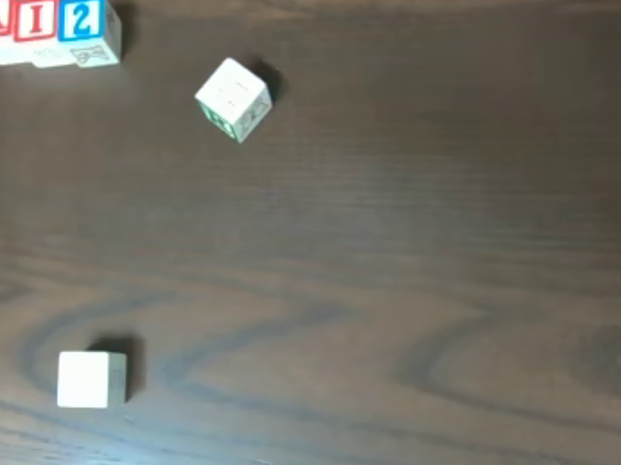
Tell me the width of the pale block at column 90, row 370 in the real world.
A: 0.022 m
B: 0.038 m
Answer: B: 0.038 m
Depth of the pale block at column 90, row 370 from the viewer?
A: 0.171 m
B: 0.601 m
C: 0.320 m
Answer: C: 0.320 m
